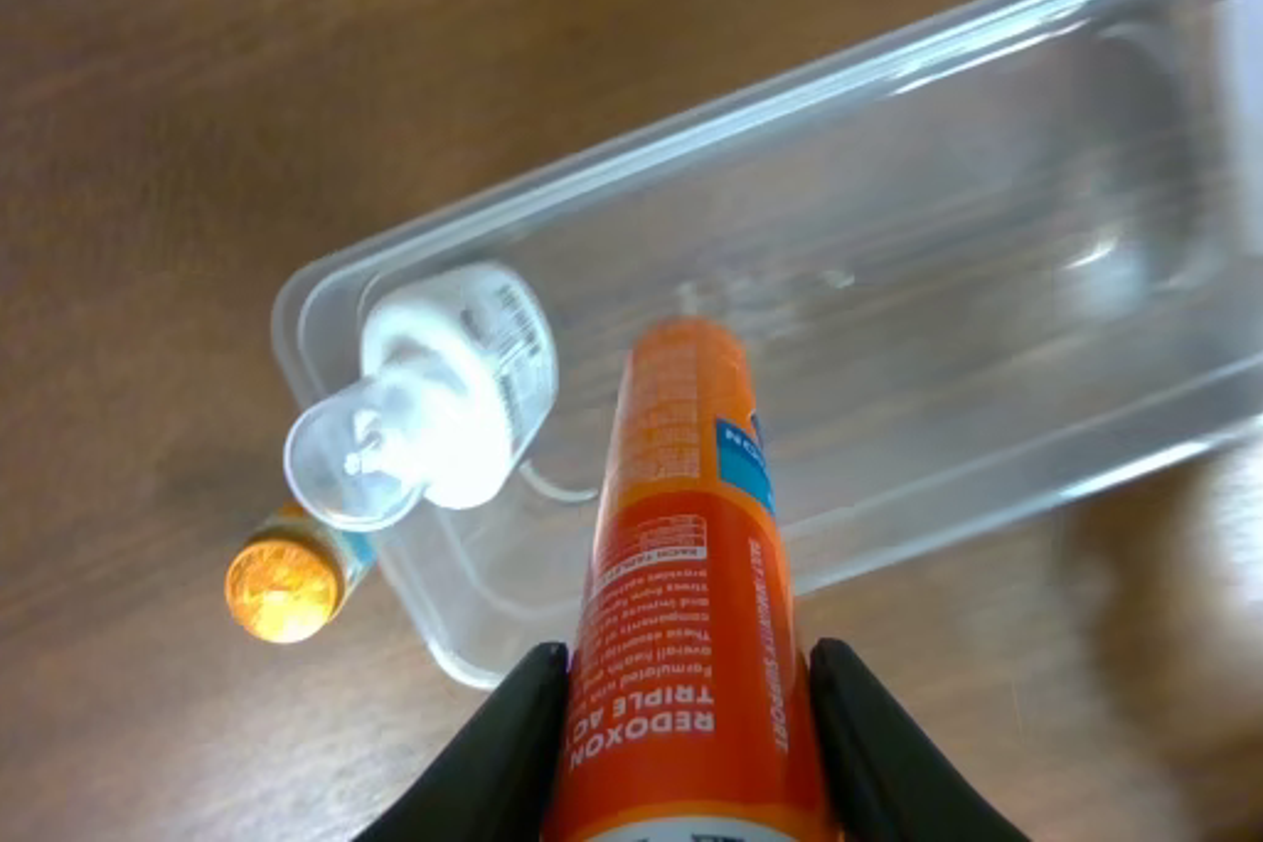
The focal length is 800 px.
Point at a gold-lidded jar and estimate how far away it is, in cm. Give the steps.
Location: (299, 567)
Edge pixels: (246, 541), (338, 608)
Span in pixels = √((338 - 246)² + (608 - 541)²) = 114 px
True span ≈ 3.8 cm
Depth = focal length × true span / span in pixels = 800 × 3.8 / 114 = 26.7 cm
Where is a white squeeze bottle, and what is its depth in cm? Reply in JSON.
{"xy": [419, 434], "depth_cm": 18.4}
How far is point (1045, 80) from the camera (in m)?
0.29
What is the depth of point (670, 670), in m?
0.08
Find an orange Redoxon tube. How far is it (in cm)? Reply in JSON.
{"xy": [688, 747], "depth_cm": 6.8}
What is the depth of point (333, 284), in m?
0.20
